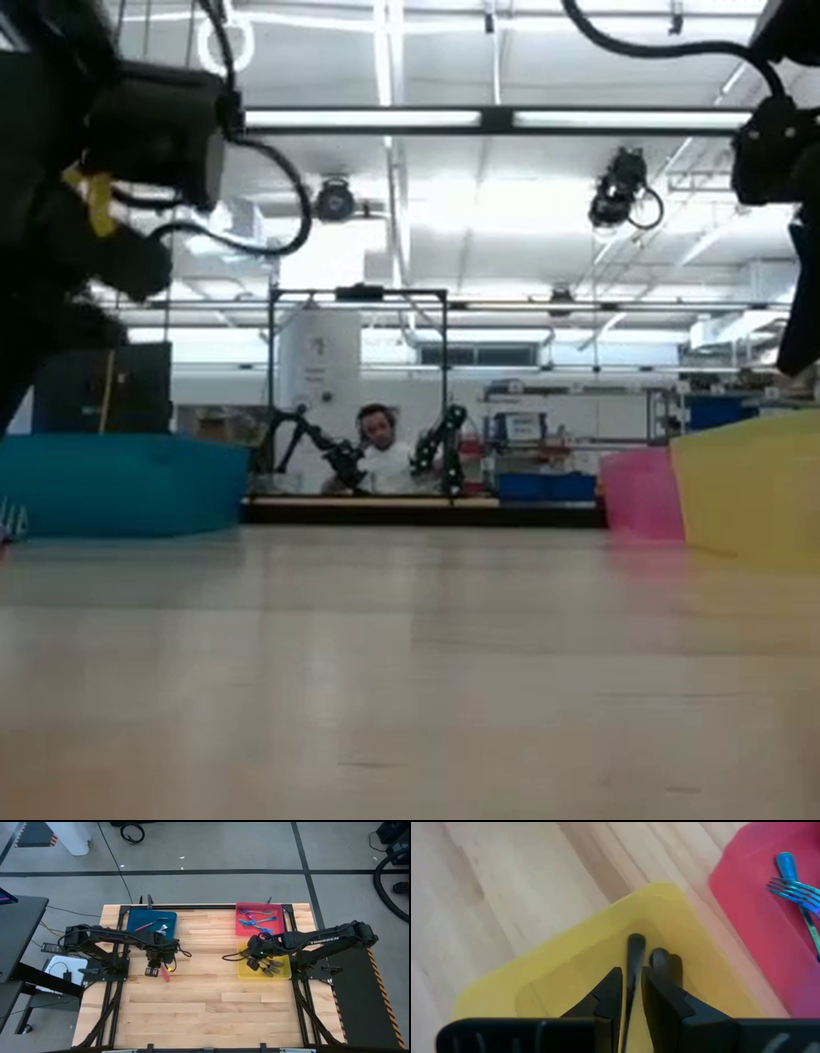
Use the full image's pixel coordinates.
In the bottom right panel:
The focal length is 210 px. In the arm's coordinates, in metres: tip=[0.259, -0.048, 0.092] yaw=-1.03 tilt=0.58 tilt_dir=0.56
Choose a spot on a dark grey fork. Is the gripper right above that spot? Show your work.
Dark grey fork: at (634, 953)
Where the gripper would land: (625, 979)
Offset right in the image ≈ 0.008 m
Offset up in the image ≈ 0.025 m
Image right, in the arm's axes = (cos(yaw), sin(yaw)) = (cos(-1.03), sin(-1.03)) = (0.515, -0.857)
Image up, in the arm's axes = (-sin(yaw), cos(yaw)) = (0.857, 0.515)
Move = offset right * image right + offset up * image up = 0.008 * (0.515, -0.857) + 0.025 * (0.857, 0.515) = (0.026, 0.006) m
New position = tip + move = (0.259, -0.048) + (0.026, 0.006) = (0.285, -0.042) m
Distance to move = sqrt(0.026^2 + 0.006^2) = 0.027 m
Lined up (within 0.02 m)? 0.027 >= 0.02, so no
